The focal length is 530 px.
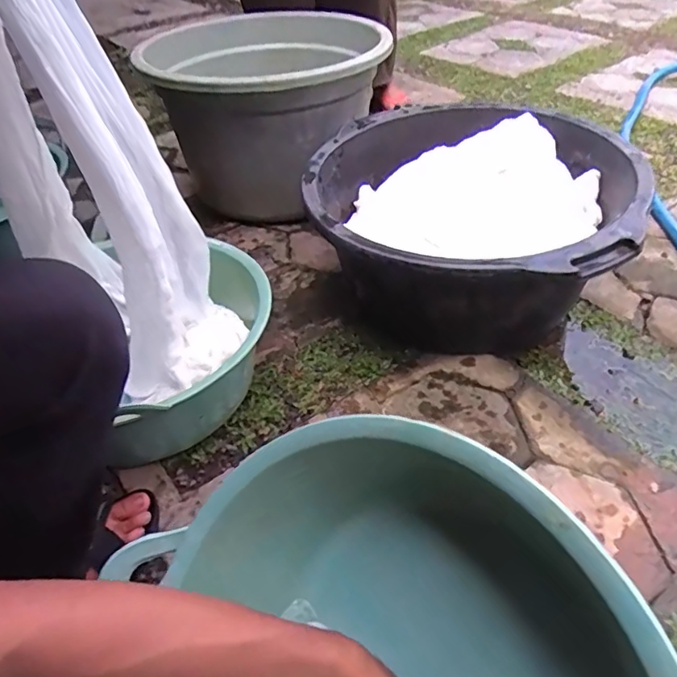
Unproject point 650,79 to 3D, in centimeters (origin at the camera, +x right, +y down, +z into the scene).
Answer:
(91.8, -76.2, 156.1)

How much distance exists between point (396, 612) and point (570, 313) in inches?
24.14

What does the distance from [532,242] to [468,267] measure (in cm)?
25.5

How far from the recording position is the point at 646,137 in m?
1.344

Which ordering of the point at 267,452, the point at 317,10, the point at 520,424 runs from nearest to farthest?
the point at 267,452
the point at 520,424
the point at 317,10

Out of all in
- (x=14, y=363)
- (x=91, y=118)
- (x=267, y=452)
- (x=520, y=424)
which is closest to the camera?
(x=14, y=363)

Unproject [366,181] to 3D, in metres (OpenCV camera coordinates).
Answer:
(0.050, -0.284, 0.962)

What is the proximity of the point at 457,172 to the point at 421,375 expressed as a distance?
13.32 inches

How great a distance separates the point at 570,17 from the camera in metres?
2.072

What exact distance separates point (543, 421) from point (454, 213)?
14.02 inches

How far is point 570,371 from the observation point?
0.827 meters

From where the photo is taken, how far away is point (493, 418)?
0.765 m

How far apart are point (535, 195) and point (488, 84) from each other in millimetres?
951

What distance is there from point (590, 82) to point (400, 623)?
1.662 m

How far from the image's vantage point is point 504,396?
0.792 meters

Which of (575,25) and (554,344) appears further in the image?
(575,25)

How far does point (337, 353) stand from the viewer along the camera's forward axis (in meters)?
0.876

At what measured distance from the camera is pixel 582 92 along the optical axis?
1.545 metres

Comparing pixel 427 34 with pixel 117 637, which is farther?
pixel 427 34

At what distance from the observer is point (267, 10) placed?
125.1cm

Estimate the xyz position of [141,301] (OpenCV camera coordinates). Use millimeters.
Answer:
(-288, -54, 776)

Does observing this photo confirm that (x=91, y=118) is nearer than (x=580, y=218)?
Yes

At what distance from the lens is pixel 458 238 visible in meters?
0.869
